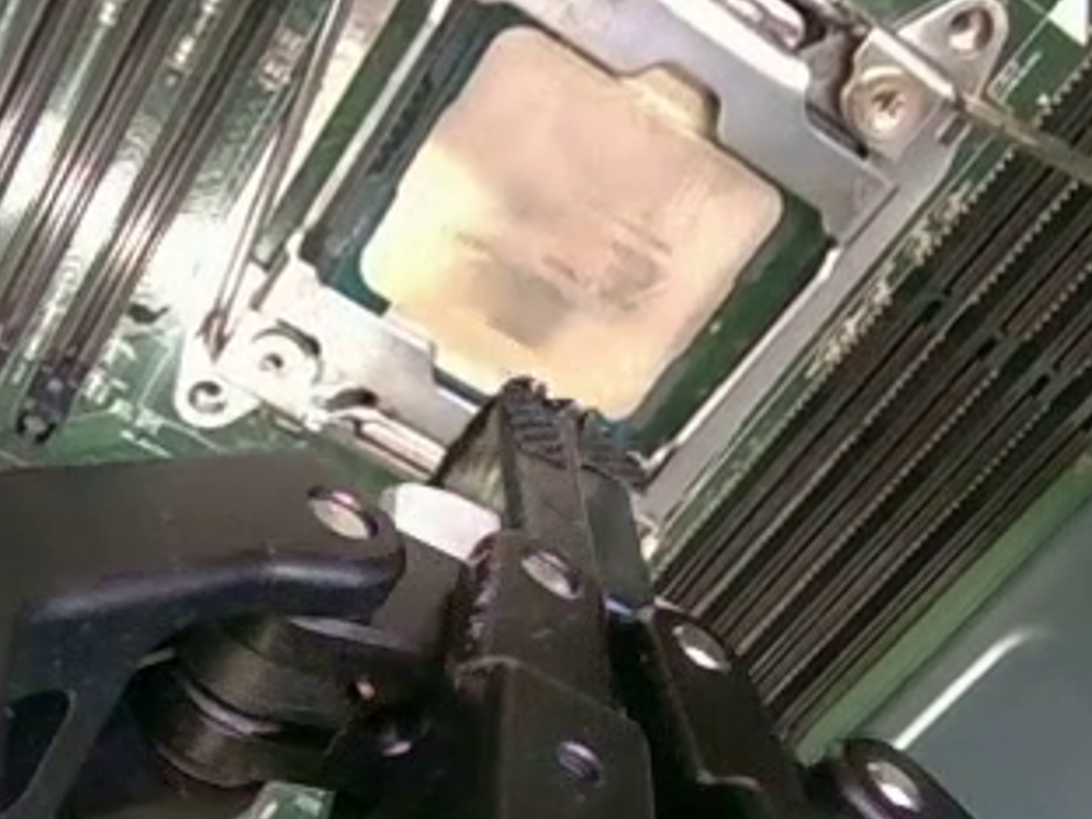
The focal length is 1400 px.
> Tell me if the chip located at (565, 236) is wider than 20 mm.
Yes.
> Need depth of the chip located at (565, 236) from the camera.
Roughly 175 mm.
